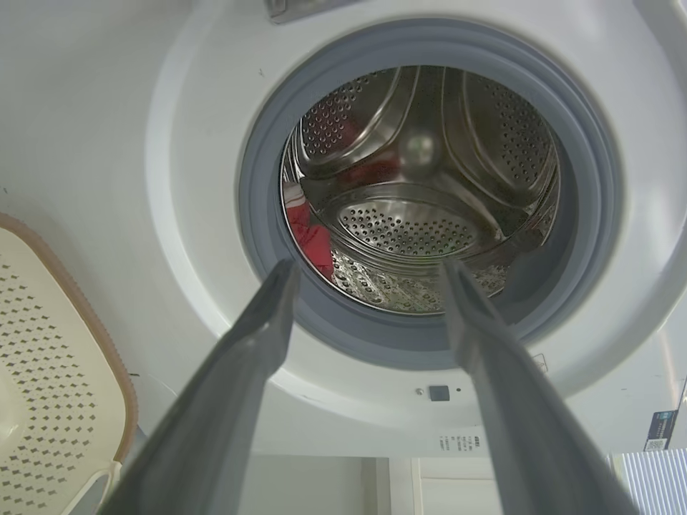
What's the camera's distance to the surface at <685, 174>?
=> approximately 24.9 cm
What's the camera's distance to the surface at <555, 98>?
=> approximately 25.0 cm
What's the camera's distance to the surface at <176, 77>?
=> approximately 30.3 cm
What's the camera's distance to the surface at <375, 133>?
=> approximately 66.7 cm
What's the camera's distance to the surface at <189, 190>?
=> approximately 36.0 cm
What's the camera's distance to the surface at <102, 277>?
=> approximately 41.5 cm
